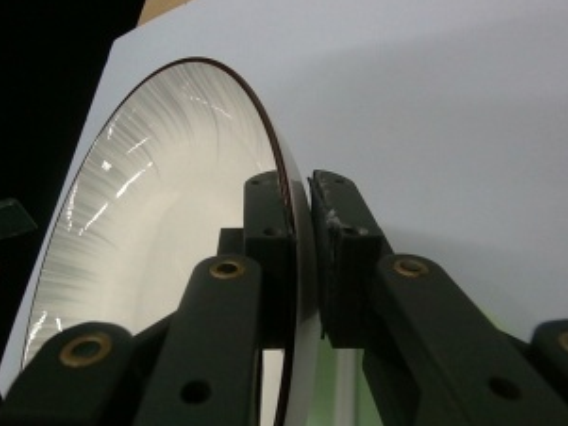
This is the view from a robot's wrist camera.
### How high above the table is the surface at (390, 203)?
Roughly 0.000 m.

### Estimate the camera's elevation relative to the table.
Roughly 0.166 m.

